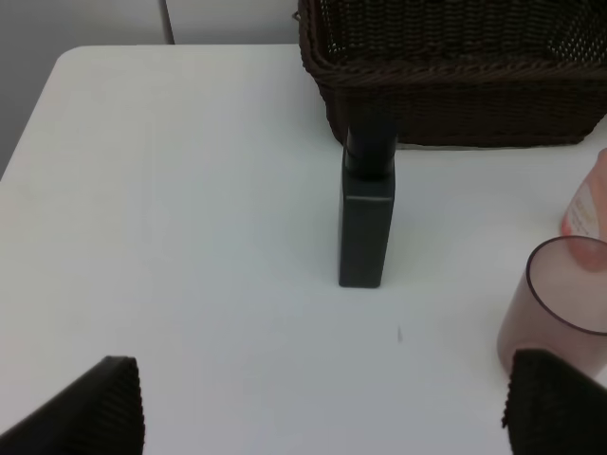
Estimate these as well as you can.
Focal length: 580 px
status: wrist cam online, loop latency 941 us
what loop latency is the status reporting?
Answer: The reported loop latency is 941 us.
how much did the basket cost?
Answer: can't tell from a photo
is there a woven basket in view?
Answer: yes, a dark one
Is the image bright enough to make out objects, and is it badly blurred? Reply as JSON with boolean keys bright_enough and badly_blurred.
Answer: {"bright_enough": true, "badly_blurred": false}
For the log: distance between the cup @ 561,303 and the point @ 365,223?
Answer: 13.5 centimetres
